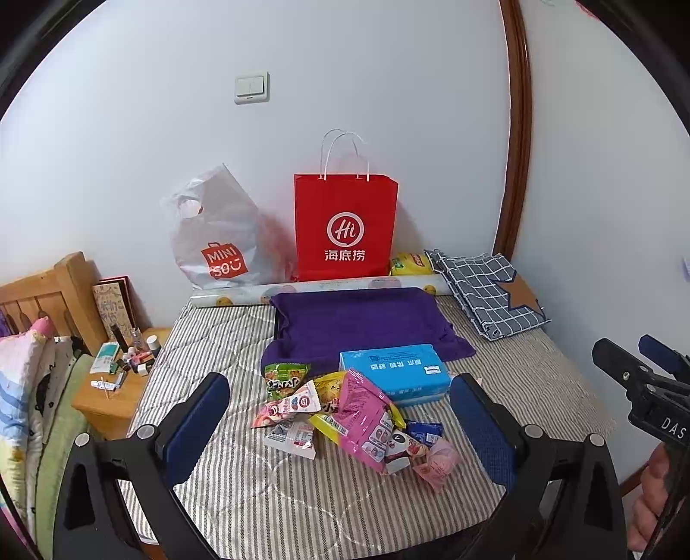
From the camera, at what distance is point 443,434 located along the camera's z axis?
1.081ft

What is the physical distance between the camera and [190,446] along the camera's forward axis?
0.07m

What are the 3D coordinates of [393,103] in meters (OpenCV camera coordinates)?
(0.139, -0.514, 0.544)

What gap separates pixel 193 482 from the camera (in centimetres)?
24.4

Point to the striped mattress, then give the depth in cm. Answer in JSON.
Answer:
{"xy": [242, 487], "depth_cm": 25.4}

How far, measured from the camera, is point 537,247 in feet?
2.12

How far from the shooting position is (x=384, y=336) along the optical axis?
510 mm

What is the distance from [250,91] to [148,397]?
2.299ft

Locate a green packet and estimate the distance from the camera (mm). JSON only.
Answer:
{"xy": [285, 377], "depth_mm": 355}

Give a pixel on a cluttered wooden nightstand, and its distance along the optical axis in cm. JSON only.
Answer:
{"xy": [128, 396], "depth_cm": 50.3}

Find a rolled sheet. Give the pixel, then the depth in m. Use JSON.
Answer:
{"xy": [319, 289], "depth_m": 0.591}

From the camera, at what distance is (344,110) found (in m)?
0.54

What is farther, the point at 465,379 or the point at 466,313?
the point at 466,313

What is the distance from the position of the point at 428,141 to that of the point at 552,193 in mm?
401

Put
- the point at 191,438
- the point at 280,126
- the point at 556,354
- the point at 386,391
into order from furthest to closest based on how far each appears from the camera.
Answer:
the point at 280,126 > the point at 556,354 > the point at 386,391 > the point at 191,438

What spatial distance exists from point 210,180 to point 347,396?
16.87 inches

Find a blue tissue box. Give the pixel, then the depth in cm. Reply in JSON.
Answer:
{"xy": [395, 371], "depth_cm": 36.3}

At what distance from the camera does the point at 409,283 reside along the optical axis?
628 mm

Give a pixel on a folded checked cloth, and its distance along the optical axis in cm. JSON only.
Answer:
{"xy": [487, 293], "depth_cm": 61.0}

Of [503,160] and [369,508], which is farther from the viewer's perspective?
[503,160]

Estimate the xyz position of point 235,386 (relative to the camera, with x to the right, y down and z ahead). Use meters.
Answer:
(-0.173, 0.143, 0.397)

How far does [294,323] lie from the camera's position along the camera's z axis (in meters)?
0.54

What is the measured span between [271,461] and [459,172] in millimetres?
831
